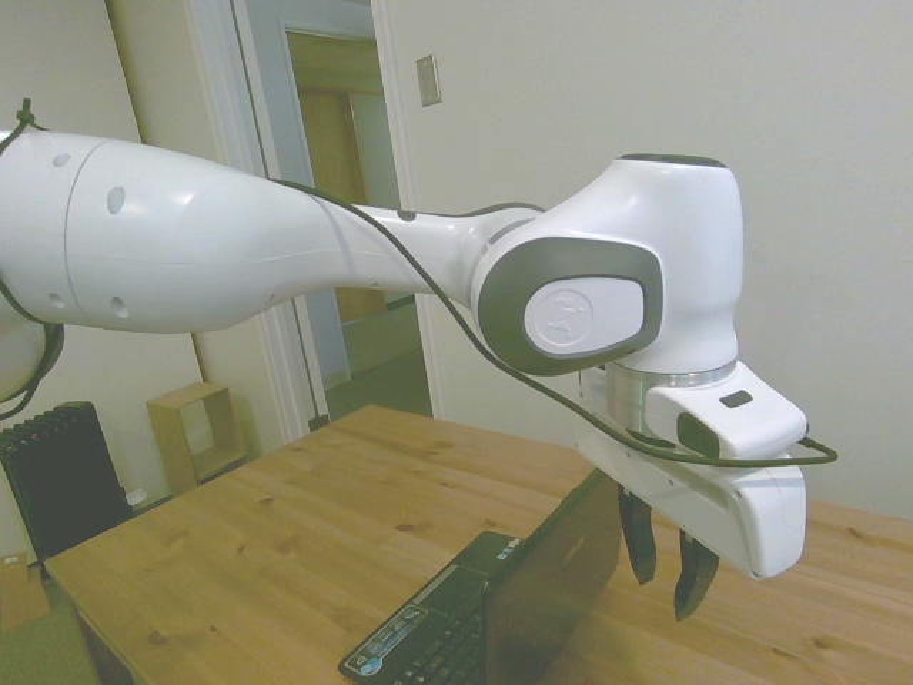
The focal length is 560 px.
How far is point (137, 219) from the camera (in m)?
0.28
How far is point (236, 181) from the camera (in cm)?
31.8
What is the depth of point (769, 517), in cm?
32.4
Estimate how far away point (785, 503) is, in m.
0.33
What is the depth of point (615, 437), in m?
0.45
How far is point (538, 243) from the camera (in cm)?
31.9
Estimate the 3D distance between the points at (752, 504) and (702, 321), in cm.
10.9
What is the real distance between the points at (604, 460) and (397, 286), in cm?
22.2
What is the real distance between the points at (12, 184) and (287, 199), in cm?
13.9
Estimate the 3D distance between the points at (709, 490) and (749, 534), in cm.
3.7
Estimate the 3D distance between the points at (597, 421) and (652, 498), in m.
0.08
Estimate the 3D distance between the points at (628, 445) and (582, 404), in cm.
5.8
